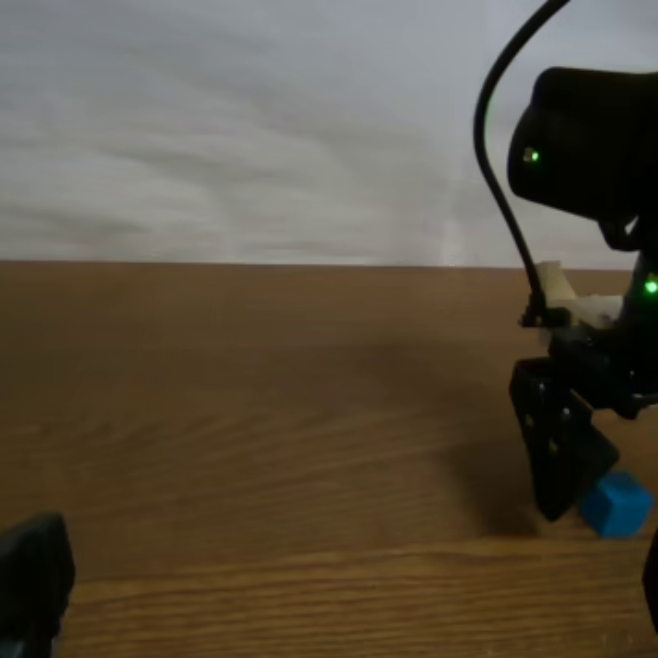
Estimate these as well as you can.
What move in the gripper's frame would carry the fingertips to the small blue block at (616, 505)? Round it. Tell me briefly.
It's 5 inches right, 6 inches down and 8 inches forward.
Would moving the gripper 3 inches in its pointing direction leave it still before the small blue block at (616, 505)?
yes
